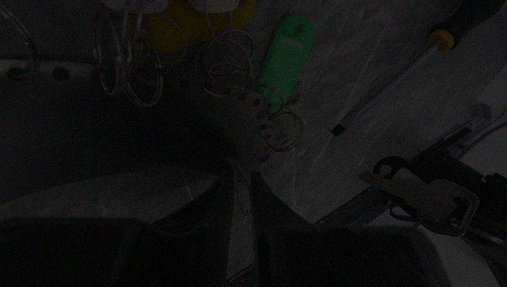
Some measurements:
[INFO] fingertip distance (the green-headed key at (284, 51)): 2.8 inches
